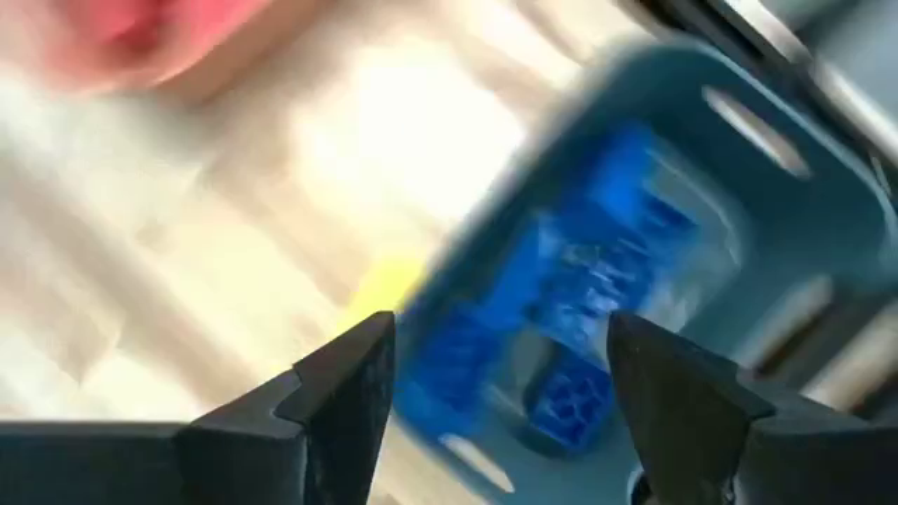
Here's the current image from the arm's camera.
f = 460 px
Sideways adjustment for the teal bin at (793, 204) in centimetres? Digits only. Count left as positive. -> -16.2
What distance along the pointing axis separates the jaws from the teal bin in centimetres? Digits only. -> 12.9
